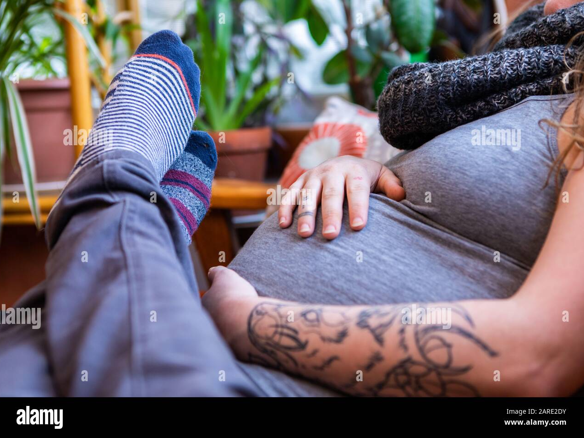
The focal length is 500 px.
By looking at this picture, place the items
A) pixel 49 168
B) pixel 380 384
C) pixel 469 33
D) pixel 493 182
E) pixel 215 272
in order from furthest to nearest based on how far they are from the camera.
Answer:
pixel 469 33 → pixel 49 168 → pixel 215 272 → pixel 493 182 → pixel 380 384

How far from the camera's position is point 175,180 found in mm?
714

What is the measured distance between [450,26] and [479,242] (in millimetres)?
1529

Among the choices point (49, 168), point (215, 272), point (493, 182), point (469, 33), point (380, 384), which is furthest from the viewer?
point (469, 33)

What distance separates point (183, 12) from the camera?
1.83 metres

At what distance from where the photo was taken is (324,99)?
81.3 inches

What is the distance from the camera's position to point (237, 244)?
1.21 meters

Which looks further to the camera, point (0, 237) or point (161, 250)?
point (0, 237)

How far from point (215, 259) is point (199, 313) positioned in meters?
0.78

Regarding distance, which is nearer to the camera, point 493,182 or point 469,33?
point 493,182

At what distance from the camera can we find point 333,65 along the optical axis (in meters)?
1.72

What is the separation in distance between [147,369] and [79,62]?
118 centimetres

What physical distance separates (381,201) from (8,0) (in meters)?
1.16

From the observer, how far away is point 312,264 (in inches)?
21.5

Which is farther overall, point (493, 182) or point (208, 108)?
point (208, 108)

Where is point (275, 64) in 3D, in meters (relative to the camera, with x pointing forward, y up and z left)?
(1.96, 0.60, 0.06)

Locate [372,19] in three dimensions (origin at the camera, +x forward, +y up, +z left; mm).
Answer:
(1793, 715, -287)

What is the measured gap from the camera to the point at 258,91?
5.25 ft

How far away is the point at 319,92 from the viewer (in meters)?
2.09

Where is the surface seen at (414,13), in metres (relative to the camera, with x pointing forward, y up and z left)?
(1.40, 0.57, -0.34)

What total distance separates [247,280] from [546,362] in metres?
0.32

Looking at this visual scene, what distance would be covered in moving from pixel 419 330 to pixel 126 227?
0.91 feet

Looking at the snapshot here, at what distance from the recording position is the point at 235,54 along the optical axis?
1.87 m
